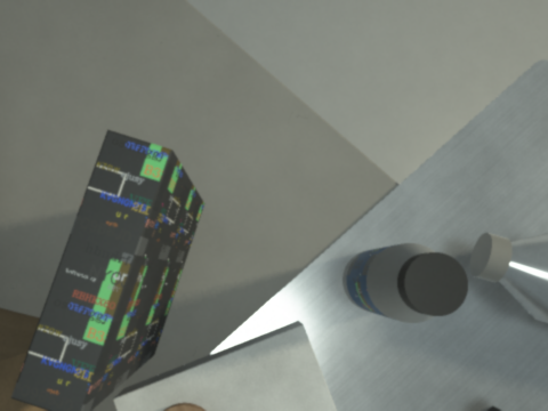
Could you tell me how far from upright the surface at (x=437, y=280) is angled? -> 90 degrees
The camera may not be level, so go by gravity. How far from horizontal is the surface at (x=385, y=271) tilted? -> 72 degrees
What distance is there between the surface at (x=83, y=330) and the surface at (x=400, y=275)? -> 0.148 m
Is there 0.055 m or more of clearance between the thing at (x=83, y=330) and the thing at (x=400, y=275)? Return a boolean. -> True
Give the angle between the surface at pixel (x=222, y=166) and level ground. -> 0 degrees
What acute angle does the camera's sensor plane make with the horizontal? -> 8 degrees
